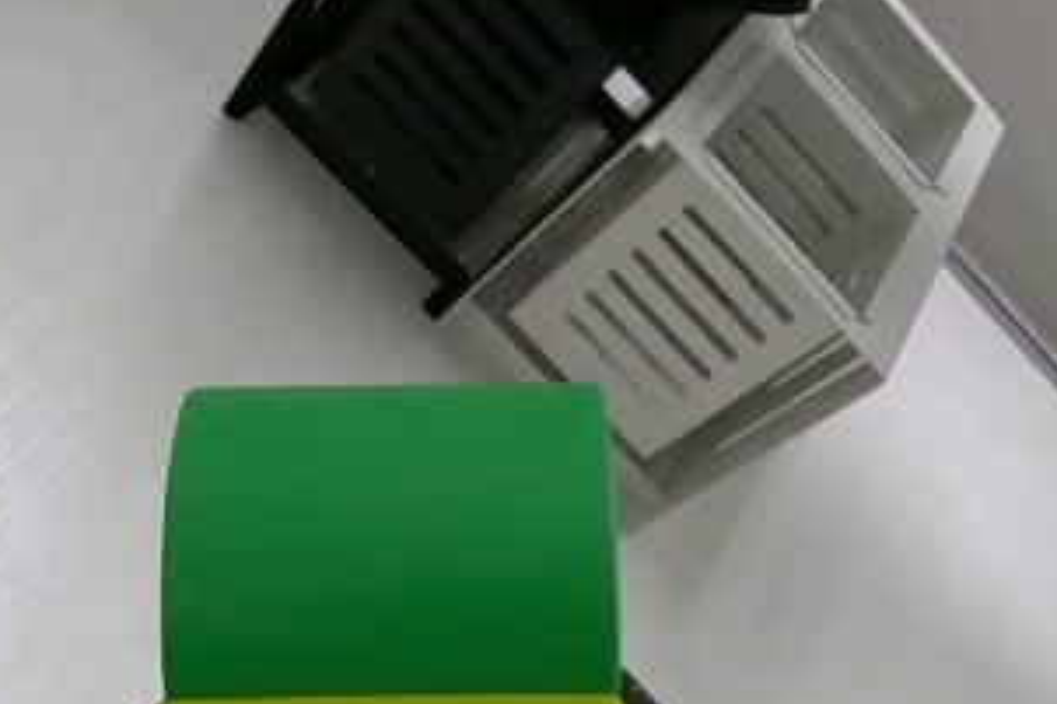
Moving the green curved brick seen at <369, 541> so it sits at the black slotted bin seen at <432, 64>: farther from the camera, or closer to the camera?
farther

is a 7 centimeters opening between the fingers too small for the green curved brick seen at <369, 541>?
Nope

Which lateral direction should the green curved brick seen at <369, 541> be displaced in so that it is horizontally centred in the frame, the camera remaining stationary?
right

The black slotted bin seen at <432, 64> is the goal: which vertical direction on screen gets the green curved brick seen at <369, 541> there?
up

